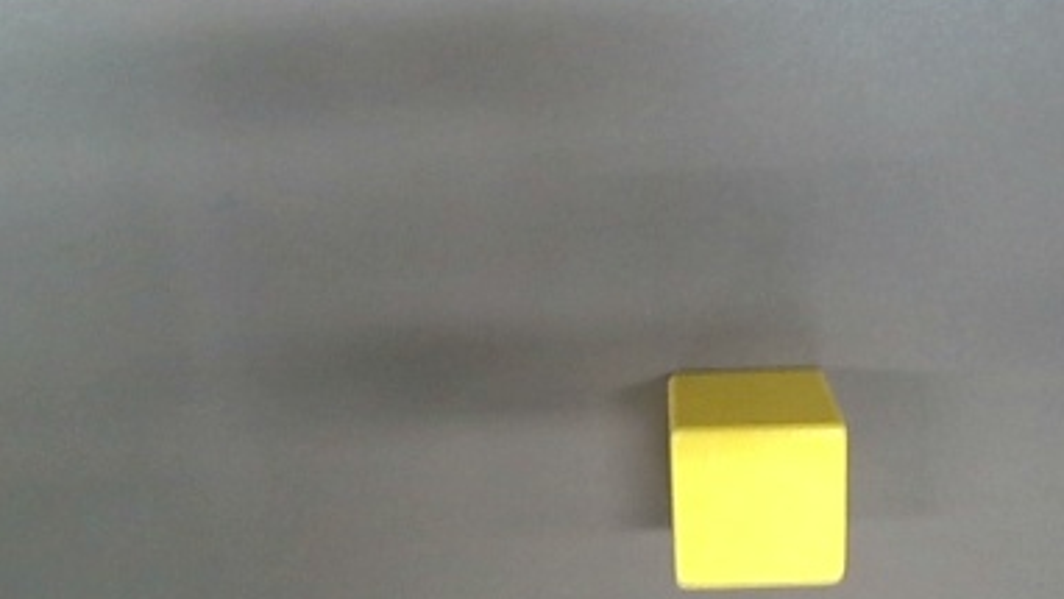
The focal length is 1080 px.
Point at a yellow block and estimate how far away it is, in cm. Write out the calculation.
Location: (761, 472)
Endpoints: (757, 371), (757, 586)
Size in the image = 586 - 371 = 215 px
Actual size ≈ 6.5 cm
Distance = focal length * actual size / size in the image = 1080 * 6.5 / 215 = 32.7 cm
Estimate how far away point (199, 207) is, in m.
0.339
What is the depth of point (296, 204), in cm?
33.8
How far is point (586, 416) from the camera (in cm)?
35.3
